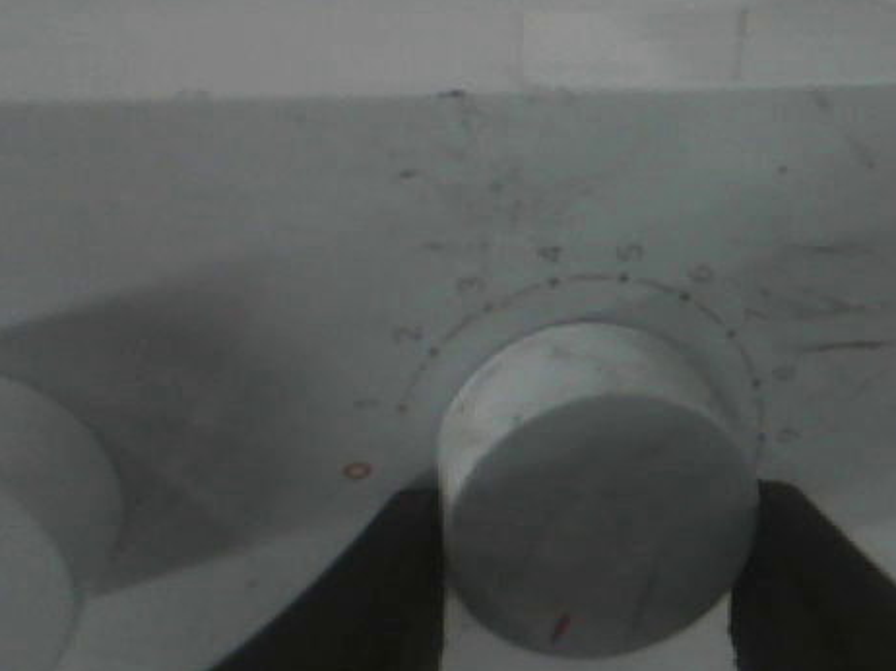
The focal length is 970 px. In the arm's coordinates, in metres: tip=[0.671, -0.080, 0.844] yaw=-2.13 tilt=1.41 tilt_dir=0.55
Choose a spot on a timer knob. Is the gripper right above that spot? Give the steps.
Timer knob: at (596, 458)
Where the gripper would land: (587, 554)
Error right in the image ≈ 0.015 m
Error up in the image ≈ 0.013 m
Image right, in the arm's axes = (cos(yaw), sin(yaw)) = (cos(-2.13), sin(-2.13)) = (-0.531, -0.848)
Image up, in the arm's axes = (-sin(yaw), cos(yaw)) = (0.848, -0.531)
Move = error right · image right + error up · image up = 0.015 · (-0.531, -0.848) + 0.013 · (0.848, -0.531) = (0.003, -0.020) m
Target = tip + move = (0.671, -0.080) + (0.003, -0.020) = (0.674, -0.100) m
Distance to move = √(0.003² + (-0.020)²) = 0.02022 m
Lined up (within 0.02 m)? 0.02022 ≥ 0.02, so no
